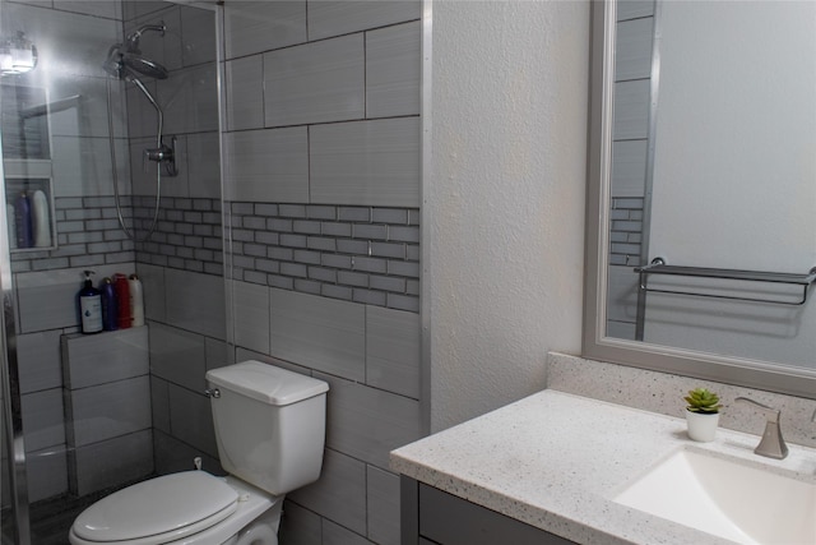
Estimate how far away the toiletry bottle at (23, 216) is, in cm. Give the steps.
Edge pixels: (22, 191), (26, 248)
Real size ≈ 16.0 cm
Size in the image = √((26 - 22)² + (248 - 191)²) = 57 px
Focal length ≈ 700 px
Depth = focal length × real size / size in the image = 700 × 16.0 / 57 = 196.5 cm
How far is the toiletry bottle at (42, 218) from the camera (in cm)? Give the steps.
Edge pixels: (39, 189), (43, 248)
Real size ≈ 17.0 cm
Size in the image = √((43 - 39)² + (248 - 189)²) = 59 px
Depth = focal length × real size / size in the image = 700 × 17.0 / 59 = 201.7 cm
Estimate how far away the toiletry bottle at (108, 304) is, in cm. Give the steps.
Edge pixels: (107, 277), (111, 330)
Real size ≈ 17.6 cm
Size in the image = √((111 - 107)² + (330 - 277)²) = 53 px
Depth = focal length × real size / size in the image = 700 × 17.6 / 53 = 232.5 cm
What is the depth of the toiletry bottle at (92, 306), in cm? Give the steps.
Edge pixels: (88, 270), (92, 334)
Real size ≈ 20.3 cm
Size in the image = √((92 - 88)² + (334 - 270)²) = 64 px
Depth = focal length × real size / size in the image = 700 × 20.3 / 64 = 222.0 cm
